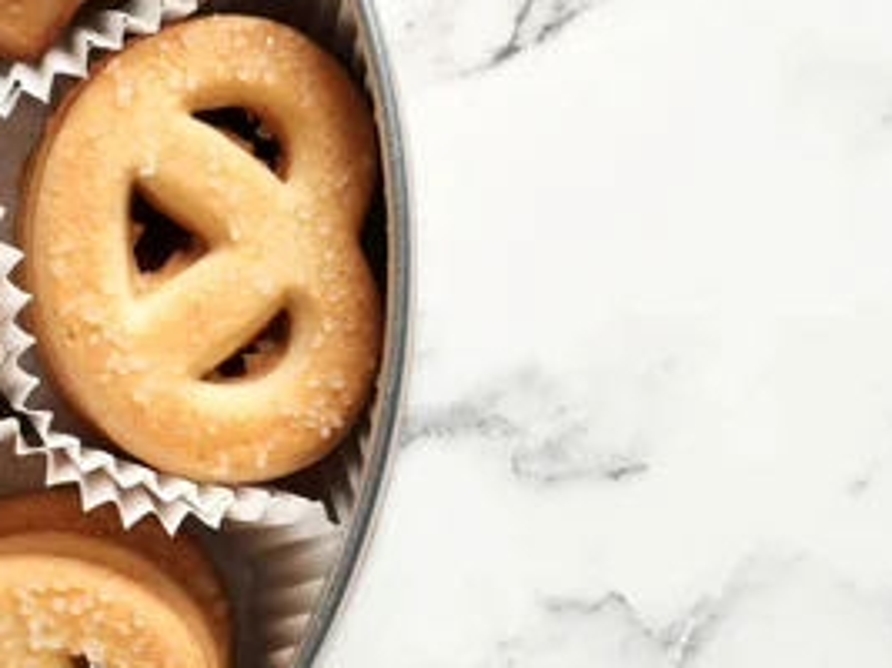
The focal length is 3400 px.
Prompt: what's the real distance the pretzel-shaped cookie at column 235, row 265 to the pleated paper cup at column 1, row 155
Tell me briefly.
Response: The distance is about 37mm.

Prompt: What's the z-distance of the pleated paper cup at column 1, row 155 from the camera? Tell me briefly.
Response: Maybe 390mm.

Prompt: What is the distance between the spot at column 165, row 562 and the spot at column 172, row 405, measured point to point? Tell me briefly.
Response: About 22mm apart.

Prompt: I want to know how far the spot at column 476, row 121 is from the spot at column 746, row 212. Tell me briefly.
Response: That's roughly 34mm.

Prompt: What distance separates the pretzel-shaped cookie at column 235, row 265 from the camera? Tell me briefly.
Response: It's about 368mm away.

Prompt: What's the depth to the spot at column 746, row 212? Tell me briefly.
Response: About 406mm from the camera.

